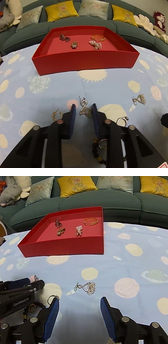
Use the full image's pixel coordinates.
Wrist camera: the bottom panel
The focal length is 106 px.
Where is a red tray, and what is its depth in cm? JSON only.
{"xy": [65, 241], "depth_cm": 22.8}
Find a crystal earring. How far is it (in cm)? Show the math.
Position in the image: (87, 287)
Edge pixels: (74, 288), (95, 288)
Apparent size = 95 - 74 = 21 px
Actual size ≈ 4.0 cm
Depth = focal length * actual size / apparent size = 106 * 4.0 / 21 = 20.2 cm
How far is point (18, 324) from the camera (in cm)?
16.4
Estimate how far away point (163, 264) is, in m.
0.187
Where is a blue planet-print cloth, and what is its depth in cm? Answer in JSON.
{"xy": [147, 266], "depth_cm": 19.4}
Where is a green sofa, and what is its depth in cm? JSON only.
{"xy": [113, 200], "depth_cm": 66.0}
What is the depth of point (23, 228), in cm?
103.1
